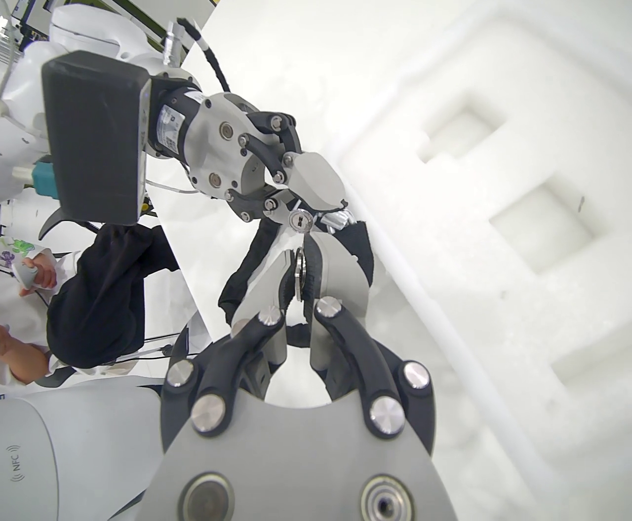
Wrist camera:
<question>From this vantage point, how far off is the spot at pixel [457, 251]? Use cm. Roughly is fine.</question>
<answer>Close to 17 cm.</answer>
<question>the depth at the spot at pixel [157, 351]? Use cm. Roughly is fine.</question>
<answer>114 cm.</answer>
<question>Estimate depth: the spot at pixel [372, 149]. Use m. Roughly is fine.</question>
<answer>Roughly 0.21 m from the viewpoint.</answer>
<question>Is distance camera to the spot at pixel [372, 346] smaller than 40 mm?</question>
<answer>No.</answer>
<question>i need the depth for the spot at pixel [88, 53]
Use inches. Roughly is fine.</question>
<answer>Around 3 in.</answer>
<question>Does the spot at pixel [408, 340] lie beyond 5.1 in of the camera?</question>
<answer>Yes.</answer>
